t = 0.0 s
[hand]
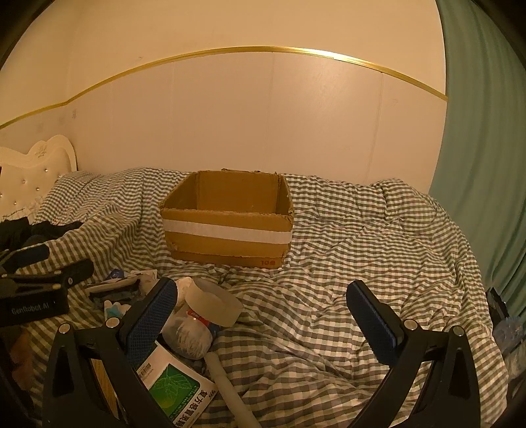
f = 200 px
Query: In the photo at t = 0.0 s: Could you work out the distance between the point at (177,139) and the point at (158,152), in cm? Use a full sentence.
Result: distance from the point at (177,139) to the point at (158,152) is roughly 8.4 cm
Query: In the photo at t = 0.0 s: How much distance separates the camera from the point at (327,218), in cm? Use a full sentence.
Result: The point at (327,218) appears at a camera distance of 54.3 cm.
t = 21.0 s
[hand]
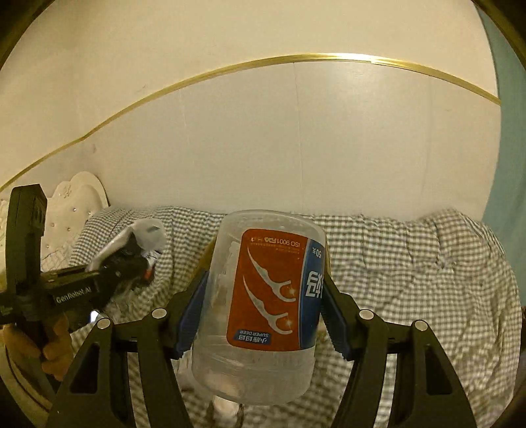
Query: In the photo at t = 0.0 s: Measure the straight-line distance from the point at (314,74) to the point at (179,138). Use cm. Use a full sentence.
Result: The distance from the point at (314,74) to the point at (179,138) is 45.2 cm.
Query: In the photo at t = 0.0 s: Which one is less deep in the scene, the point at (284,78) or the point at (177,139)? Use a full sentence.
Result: When the point at (284,78) and the point at (177,139) are compared by distance to the camera, the closer is the point at (284,78).
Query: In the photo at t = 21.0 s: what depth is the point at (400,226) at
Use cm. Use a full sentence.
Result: The image puts the point at (400,226) at a depth of 50.5 cm.
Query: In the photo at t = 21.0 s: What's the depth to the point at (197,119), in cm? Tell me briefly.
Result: The camera depth at the point at (197,119) is 57.4 cm.
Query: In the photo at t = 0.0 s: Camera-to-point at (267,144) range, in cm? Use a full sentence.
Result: Relative to the camera, the point at (267,144) sits at a depth of 57.1 cm.
